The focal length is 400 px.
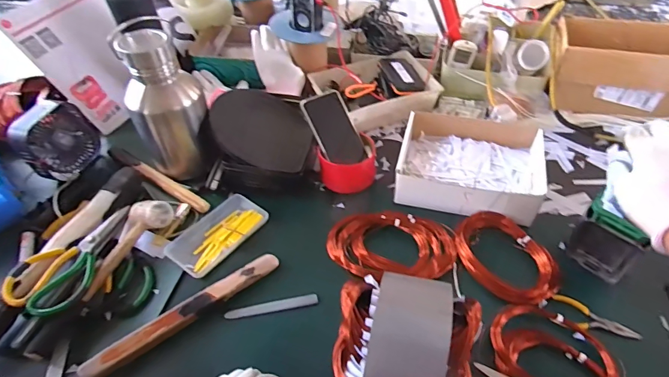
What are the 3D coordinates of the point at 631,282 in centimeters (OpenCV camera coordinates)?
(47.0, 14.8, 58.6)

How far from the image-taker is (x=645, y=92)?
2.611 feet

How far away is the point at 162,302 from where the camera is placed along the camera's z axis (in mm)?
613

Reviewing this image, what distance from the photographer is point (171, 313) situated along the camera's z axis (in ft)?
1.879

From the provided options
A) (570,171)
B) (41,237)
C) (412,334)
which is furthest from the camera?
(570,171)

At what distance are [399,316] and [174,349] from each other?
14.20 inches

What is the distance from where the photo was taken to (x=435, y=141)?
2.557 ft

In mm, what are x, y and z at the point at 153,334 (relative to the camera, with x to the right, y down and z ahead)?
(-242, 198, 556)

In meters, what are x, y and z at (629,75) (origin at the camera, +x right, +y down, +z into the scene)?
(0.603, -0.230, 0.782)

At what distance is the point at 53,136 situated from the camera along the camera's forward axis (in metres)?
0.775

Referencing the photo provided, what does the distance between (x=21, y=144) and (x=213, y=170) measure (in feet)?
1.053

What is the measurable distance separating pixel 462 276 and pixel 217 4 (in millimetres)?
897

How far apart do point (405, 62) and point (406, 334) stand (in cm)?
71.1

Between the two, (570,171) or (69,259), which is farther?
(570,171)

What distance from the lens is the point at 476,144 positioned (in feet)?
2.455

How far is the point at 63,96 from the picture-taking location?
3.058 ft

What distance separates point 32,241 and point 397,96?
69.5 centimetres

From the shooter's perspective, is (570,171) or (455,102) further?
(455,102)

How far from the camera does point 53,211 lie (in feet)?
2.327

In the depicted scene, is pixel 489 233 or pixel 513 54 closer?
pixel 489 233

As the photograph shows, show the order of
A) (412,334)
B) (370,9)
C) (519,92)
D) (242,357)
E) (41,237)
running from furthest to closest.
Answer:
(370,9) > (519,92) > (41,237) > (242,357) > (412,334)

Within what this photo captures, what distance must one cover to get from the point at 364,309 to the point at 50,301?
48.7 centimetres

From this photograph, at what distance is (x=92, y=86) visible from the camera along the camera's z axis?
2.887 feet
